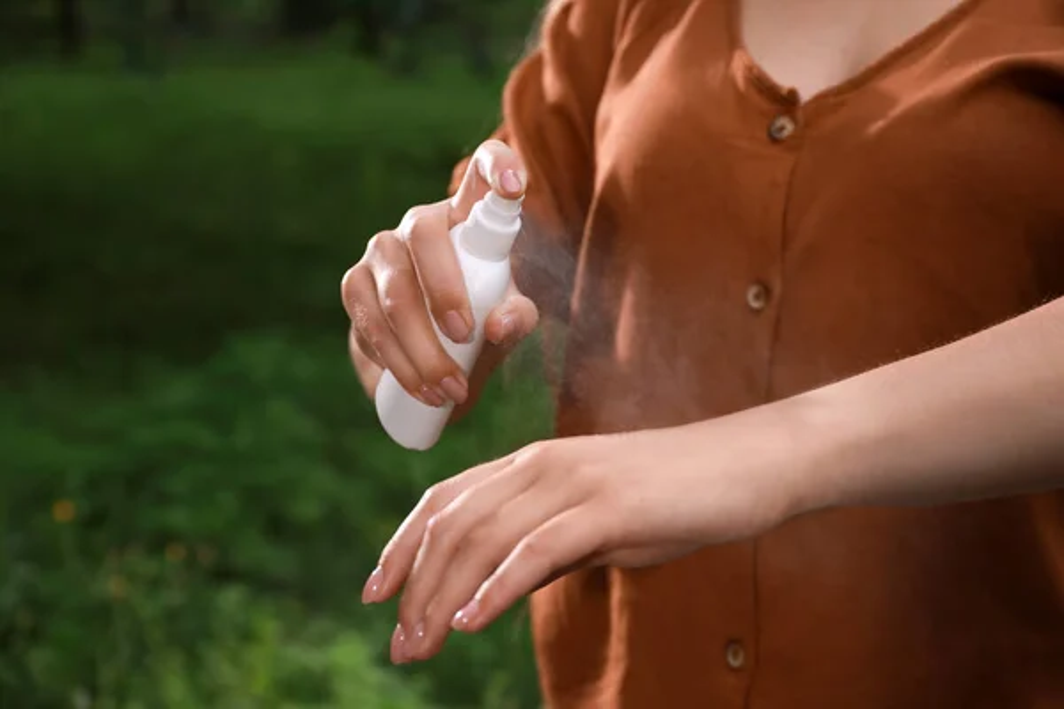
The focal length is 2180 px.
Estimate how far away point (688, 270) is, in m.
1.054
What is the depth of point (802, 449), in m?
0.816
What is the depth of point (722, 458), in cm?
80.8
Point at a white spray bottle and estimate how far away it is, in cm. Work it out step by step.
Position in the image: (483, 295)
Endpoints: (401, 445), (509, 201)
Apparent size = sqrt((509 - 401)^2 + (445 - 201)^2) = 267 px
Actual size ≈ 11.3 cm
Depth = focal length * actual size / apparent size = 2180 * 11.3 / 267 = 92.3 cm
